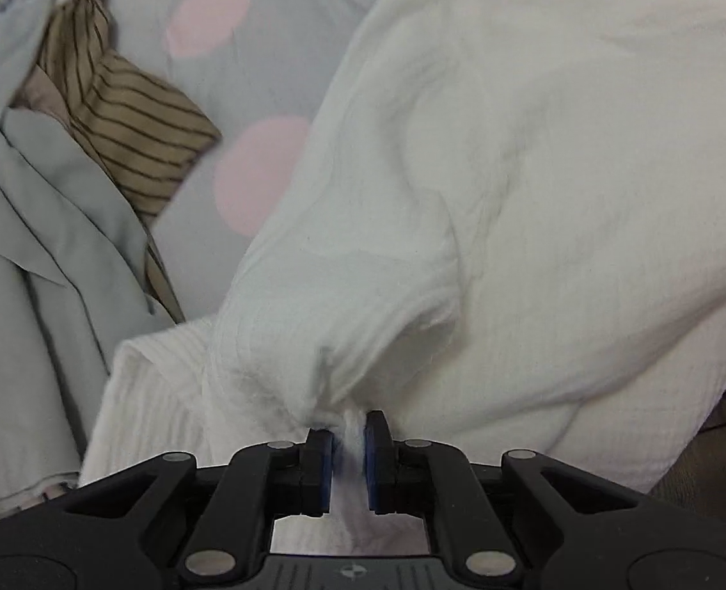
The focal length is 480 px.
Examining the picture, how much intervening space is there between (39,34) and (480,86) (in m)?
0.304

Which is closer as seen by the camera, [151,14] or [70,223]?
[70,223]

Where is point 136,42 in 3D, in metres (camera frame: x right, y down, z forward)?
(-0.170, -0.193, 0.297)

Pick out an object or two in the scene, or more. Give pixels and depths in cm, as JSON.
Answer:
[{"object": "bed", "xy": [286, 5], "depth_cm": 28.1}]

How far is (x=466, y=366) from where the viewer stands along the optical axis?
0.567 ft

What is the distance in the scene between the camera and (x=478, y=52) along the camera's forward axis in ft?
0.781

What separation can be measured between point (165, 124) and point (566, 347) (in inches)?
9.79

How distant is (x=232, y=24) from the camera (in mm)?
284

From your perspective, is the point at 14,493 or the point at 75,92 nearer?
the point at 14,493

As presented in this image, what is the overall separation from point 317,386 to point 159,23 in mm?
318

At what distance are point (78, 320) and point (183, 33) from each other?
214mm

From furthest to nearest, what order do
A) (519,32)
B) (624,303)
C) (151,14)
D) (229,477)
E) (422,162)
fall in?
(151,14) > (519,32) > (422,162) > (624,303) > (229,477)

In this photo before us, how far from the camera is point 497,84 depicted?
0.228 metres

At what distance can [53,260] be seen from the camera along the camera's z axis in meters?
0.225

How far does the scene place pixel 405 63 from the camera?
0.231m

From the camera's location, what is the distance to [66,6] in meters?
0.271

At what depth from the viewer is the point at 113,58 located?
0.273m

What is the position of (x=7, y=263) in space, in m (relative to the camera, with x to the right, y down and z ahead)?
(-0.200, -0.019, 0.216)
